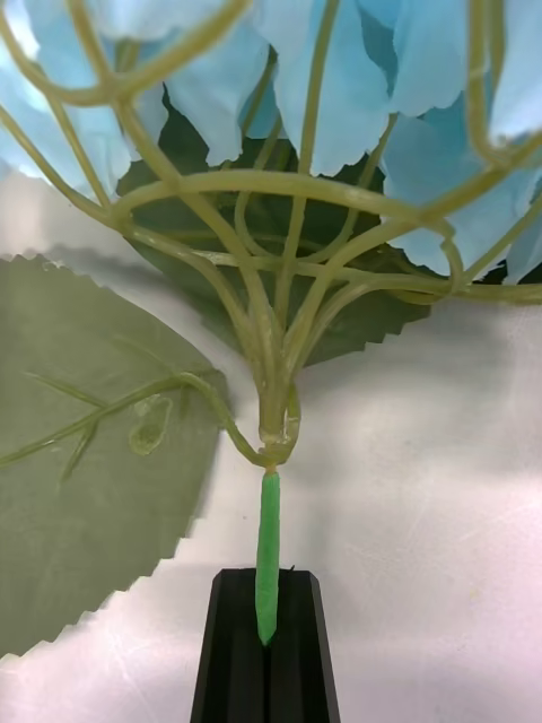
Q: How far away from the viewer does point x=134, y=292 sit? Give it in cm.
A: Roughly 10.8 centimetres.
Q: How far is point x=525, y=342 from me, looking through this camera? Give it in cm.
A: Roughly 10.9 centimetres.
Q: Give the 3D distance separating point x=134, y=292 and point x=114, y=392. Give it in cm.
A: Roughly 2.5 centimetres.
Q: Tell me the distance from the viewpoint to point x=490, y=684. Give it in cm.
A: Roughly 11.1 centimetres.
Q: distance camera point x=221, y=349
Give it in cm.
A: Roughly 10.9 centimetres.
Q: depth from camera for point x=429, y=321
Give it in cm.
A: Roughly 10.8 centimetres.
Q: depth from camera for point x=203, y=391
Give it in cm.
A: Roughly 10.8 centimetres.
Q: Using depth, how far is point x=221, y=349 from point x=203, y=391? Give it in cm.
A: Roughly 1.1 centimetres.
